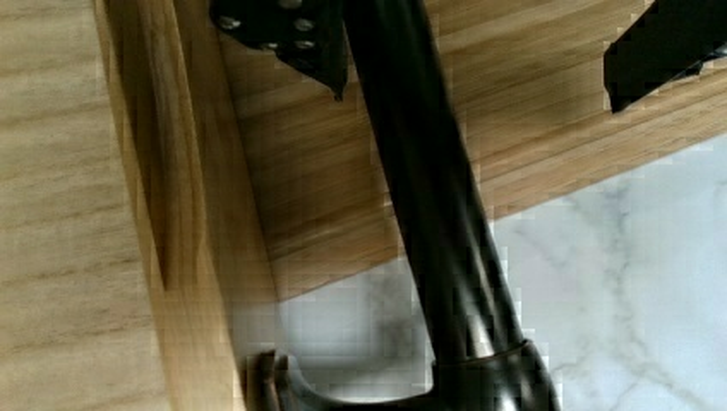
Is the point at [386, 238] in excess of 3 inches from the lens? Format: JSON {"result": true}
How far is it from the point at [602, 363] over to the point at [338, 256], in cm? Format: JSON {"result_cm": 11.5}
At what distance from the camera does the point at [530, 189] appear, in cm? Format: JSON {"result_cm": 21.4}
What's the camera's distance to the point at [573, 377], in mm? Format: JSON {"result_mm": 211}
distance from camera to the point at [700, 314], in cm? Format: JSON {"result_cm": 21.9}
